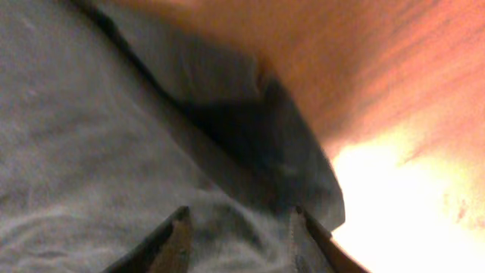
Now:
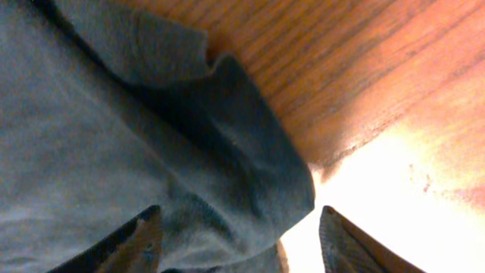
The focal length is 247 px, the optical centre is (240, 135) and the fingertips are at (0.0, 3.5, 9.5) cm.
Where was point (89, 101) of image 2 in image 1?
[136, 113]
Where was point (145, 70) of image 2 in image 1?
[194, 89]
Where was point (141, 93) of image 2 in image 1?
[186, 108]
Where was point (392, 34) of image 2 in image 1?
[435, 63]
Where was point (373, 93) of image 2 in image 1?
[411, 117]
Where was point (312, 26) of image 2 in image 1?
[353, 51]
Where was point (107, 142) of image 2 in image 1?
[147, 151]
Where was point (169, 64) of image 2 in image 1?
[218, 84]
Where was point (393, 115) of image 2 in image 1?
[431, 140]
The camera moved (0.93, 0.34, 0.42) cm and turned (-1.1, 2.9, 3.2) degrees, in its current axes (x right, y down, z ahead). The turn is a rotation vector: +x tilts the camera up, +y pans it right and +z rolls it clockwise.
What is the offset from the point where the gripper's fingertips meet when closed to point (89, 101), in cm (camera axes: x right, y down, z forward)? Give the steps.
Match in image 1: (136, 113)
Lens distortion: small
Without the rotation = (136, 113) rotated by (1.1, -2.9, -3.2) degrees = (120, 114)
Disparity in x = 120 - 89 = 31 px
Pixels from centre = 120 - 240 = -120 px
Depth = (focal length * move right - pixels from centre * move ahead) / disparity = (247 * 0.93 - (-120) * 0.42) / 31 = (229.71 - (-50.4)) / 31 = 280.11 / 31 = 9.0 cm
Right of the camera = (x - centre x) * depth / focal length = (89 - 240) * 9.0 / 247 = -5.5 cm
Down from the camera = (y - centre y) * depth / focal length = (101 - 135) * 9.0 / 247 = -1.2 cm
Offset = (right, down, depth) - fingertips = (-5.5, -1.2, 9.0) - (0.0, 3.5, 9.5) = (-5.5, -4.7, -0.5) cm
If I closed now, would that point be between the fingertips? no
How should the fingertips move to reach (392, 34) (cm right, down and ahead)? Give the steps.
Match in image 1: (435, 63)
Lens distortion: small
Without the rotation = (435, 63) rotated by (1.1, -2.9, -3.2) degrees = (412, 50)
Disparity in x = 412 - 392 = 20 px
Pixels from centre = 412 - 240 = 172 px
Depth = (focal length * move right - pixels from centre * move ahead) / disparity = (247 * 0.93 - 172 * 0.42) / 20 = (229.71 - 72.24) / 20 = 157.47 / 20 = 7.9 cm
Right of the camera: about 5.0 cm
Down from the camera: about -3.3 cm
Offset = (right, down, depth) - fingertips = (5.0, -3.3, 7.9) - (0.0, 3.5, 9.5) = (5.0, -6.8, -1.6) cm
If I closed now, would that point be between the fingertips? no
